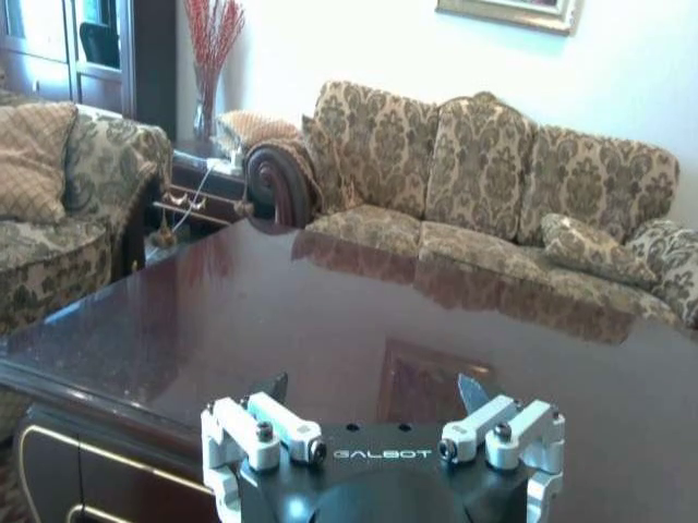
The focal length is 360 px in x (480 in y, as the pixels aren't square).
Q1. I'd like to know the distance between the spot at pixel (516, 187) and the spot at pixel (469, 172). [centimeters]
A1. 27.4 cm

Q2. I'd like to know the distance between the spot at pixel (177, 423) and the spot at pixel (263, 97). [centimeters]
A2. 239.1 cm

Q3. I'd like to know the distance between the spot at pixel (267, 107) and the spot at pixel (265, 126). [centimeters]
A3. 47.5 cm

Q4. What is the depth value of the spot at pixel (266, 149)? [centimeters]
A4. 167.3 cm

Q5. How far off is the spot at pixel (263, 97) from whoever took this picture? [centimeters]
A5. 254.1 cm

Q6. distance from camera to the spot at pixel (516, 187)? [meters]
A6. 2.034 m

